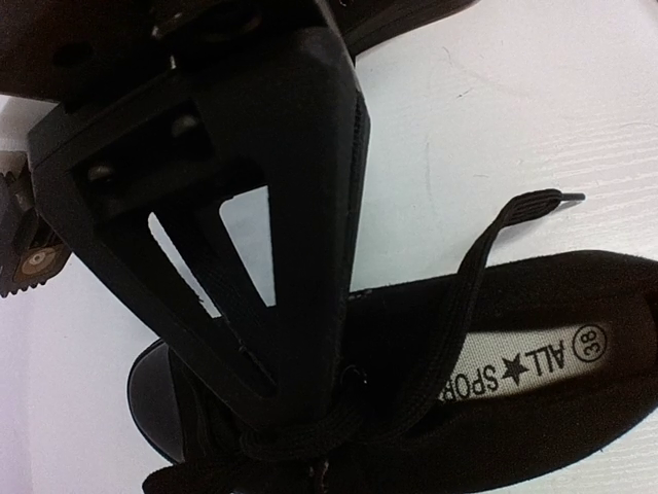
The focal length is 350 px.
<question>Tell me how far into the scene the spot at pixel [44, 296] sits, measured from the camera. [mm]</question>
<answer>about 369 millimeters</answer>
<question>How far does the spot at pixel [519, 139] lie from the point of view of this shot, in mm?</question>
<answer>about 137 millimeters</answer>
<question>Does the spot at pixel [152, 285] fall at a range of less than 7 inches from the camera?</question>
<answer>yes</answer>
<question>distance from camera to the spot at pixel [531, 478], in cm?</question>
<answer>about 7.5 centimeters</answer>
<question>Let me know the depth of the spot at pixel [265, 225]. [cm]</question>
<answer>about 19.6 centimeters</answer>
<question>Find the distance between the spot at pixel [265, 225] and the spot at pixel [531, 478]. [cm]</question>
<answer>about 17.3 centimeters</answer>
